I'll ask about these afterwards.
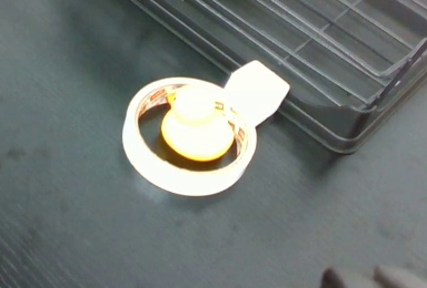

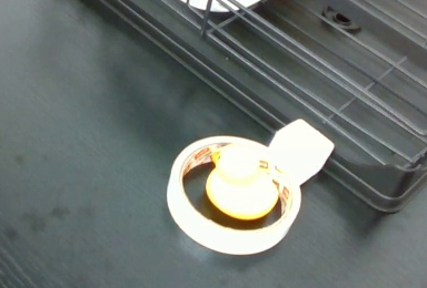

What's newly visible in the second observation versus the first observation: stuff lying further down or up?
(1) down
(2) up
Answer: 2
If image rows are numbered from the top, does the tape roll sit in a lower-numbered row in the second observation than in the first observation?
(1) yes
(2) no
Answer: 2
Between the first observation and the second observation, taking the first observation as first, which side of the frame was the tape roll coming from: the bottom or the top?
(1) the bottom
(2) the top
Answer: 2
